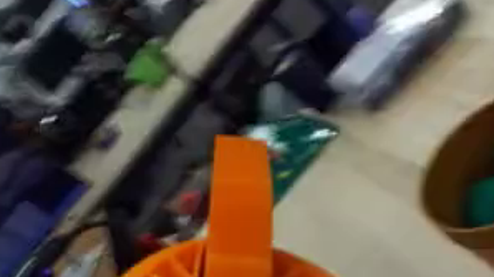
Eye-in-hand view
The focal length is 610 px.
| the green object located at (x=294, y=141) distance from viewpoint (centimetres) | 95 |
